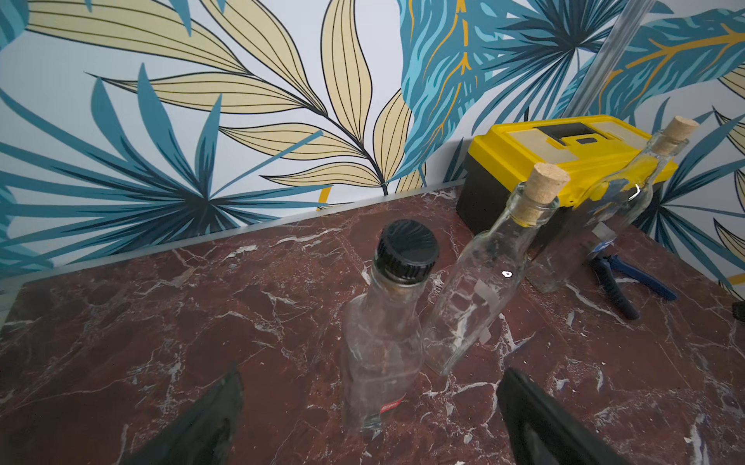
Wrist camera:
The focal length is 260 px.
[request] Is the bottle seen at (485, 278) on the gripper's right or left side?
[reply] right
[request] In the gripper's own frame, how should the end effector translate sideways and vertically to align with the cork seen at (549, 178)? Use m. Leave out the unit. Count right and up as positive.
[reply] [0.115, 0.041]
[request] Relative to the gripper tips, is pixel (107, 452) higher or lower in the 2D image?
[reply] lower
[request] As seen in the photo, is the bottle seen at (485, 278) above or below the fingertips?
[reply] above
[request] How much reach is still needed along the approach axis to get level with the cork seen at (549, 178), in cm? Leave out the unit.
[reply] 10.2
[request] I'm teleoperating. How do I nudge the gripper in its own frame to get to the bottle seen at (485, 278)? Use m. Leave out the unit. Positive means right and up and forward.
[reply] [0.097, -0.046, 0.120]
